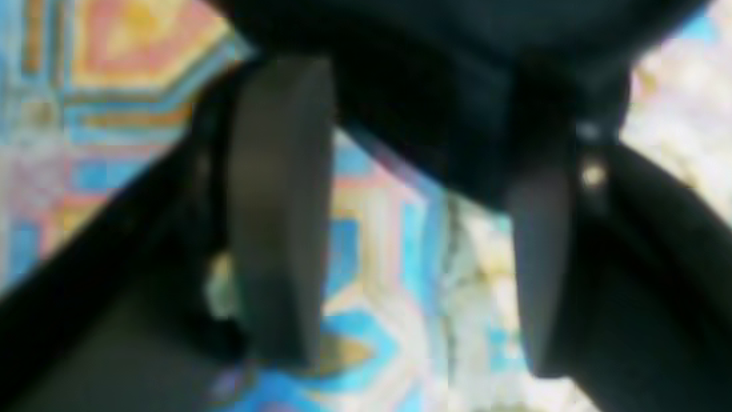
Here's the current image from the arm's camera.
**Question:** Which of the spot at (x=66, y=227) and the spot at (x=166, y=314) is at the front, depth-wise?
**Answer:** spot at (x=166, y=314)

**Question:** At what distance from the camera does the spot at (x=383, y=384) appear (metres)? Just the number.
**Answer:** 0.146

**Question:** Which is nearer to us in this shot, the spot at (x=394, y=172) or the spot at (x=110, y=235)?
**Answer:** spot at (x=110, y=235)

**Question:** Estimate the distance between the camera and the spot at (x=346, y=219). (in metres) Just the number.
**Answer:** 0.147

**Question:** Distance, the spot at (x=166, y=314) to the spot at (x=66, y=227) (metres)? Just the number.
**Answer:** 0.067

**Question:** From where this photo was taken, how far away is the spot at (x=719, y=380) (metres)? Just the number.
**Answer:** 0.066

